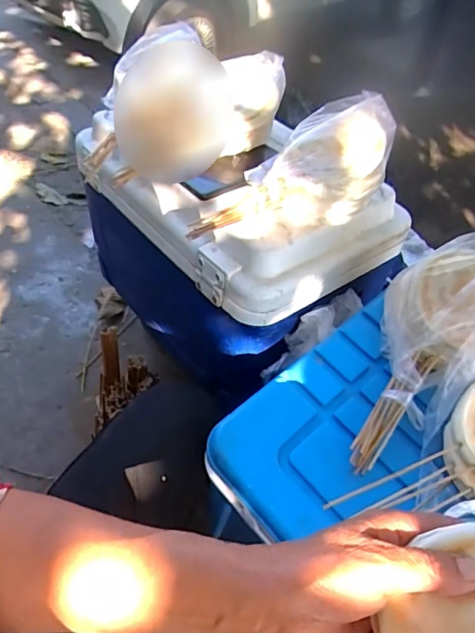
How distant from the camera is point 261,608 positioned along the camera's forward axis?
246 millimetres

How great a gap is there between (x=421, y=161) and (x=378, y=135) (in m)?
1.466

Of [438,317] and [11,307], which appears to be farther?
[11,307]

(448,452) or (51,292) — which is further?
(51,292)

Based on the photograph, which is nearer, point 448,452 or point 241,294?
point 448,452

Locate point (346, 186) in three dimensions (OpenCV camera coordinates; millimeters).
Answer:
(126, -150, 565)

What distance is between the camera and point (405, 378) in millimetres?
503

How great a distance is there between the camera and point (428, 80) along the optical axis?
172.9 centimetres

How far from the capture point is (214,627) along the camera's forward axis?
255 millimetres

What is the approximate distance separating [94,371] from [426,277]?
0.806m

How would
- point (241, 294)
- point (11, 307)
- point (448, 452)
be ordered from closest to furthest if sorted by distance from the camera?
point (448, 452) → point (241, 294) → point (11, 307)

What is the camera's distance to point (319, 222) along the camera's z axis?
0.609 meters

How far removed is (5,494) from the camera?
30.0 centimetres

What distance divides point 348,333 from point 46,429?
73.5 centimetres

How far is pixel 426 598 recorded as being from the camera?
0.847ft

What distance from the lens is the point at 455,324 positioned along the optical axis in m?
0.500

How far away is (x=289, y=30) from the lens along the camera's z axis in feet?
7.678

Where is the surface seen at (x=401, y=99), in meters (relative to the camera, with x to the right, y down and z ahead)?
(0.610, -0.811, 1.822)

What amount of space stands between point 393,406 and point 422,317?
9.8cm

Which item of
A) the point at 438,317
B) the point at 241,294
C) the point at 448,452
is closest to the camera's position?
the point at 448,452

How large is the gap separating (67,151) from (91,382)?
3.354 ft

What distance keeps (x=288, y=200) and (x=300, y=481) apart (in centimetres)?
31.9

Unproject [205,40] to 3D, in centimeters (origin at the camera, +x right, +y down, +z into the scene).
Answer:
(-14.3, -124.7, 221.0)
